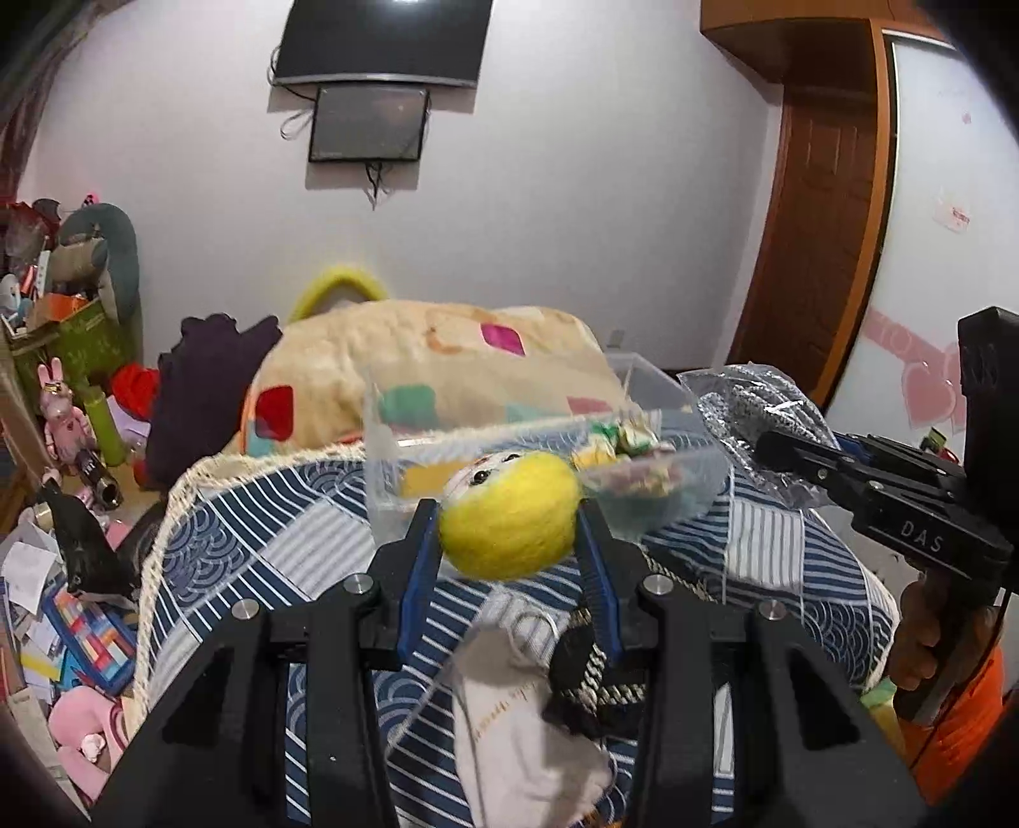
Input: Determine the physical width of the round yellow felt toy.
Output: about 0.038 metres
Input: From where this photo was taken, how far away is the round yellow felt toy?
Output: about 0.102 metres
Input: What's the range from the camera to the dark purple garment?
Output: about 0.517 metres
